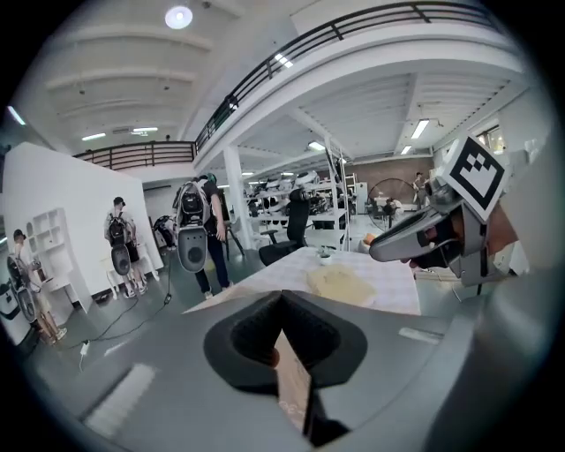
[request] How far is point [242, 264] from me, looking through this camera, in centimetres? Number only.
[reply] 228
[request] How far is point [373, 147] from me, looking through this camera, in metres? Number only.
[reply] 4.17
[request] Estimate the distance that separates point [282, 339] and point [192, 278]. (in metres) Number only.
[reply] 2.38
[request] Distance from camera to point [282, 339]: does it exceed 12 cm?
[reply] yes
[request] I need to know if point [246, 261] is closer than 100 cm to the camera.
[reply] no
